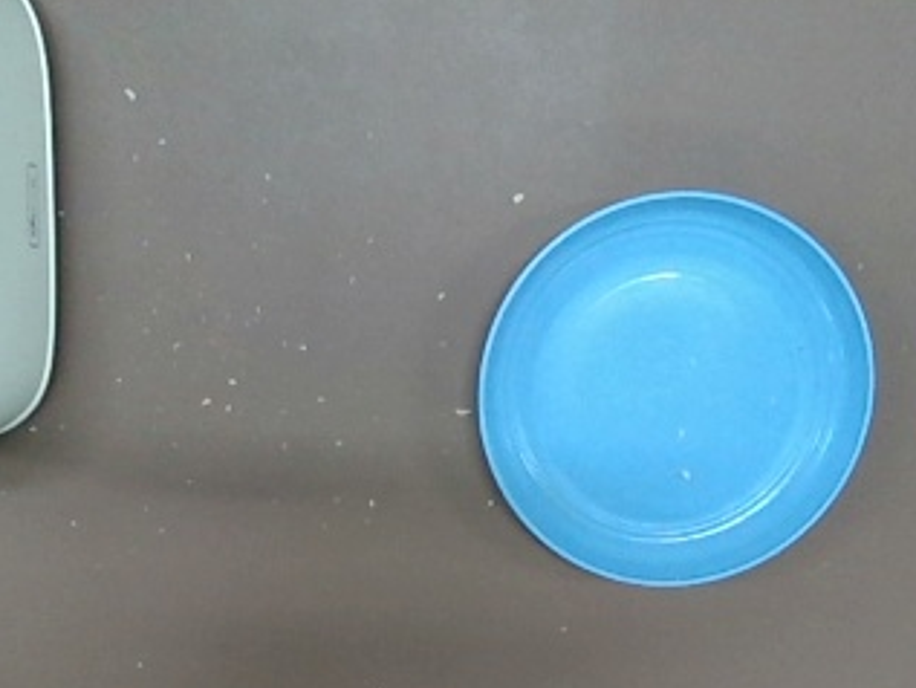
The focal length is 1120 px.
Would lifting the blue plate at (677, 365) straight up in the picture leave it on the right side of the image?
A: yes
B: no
A

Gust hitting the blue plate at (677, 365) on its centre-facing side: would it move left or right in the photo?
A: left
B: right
B

